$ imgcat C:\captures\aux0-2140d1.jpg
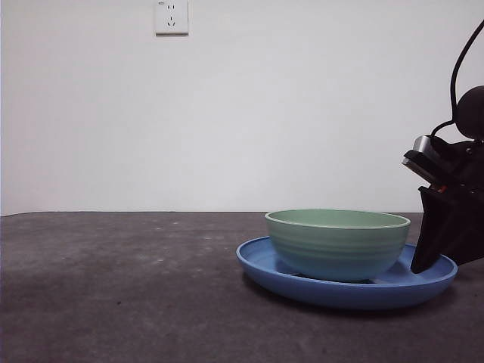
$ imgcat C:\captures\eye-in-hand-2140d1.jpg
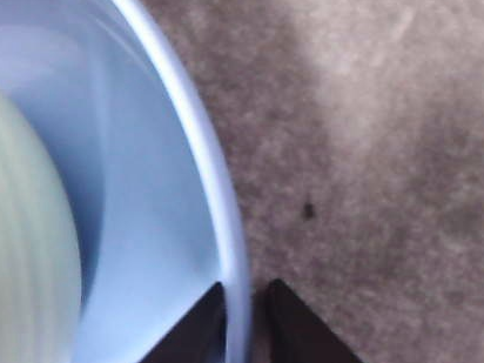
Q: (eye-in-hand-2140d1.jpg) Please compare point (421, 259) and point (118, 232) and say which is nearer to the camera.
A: Point (421, 259)
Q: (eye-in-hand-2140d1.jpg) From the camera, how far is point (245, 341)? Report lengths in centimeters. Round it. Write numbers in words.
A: Eleven centimetres
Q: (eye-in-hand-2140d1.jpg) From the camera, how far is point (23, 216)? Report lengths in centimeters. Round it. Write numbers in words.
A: Eleven centimetres
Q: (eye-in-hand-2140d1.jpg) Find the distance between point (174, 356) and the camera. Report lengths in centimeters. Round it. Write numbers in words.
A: Nine centimetres
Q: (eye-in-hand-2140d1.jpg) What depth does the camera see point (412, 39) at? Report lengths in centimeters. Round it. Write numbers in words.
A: Ten centimetres
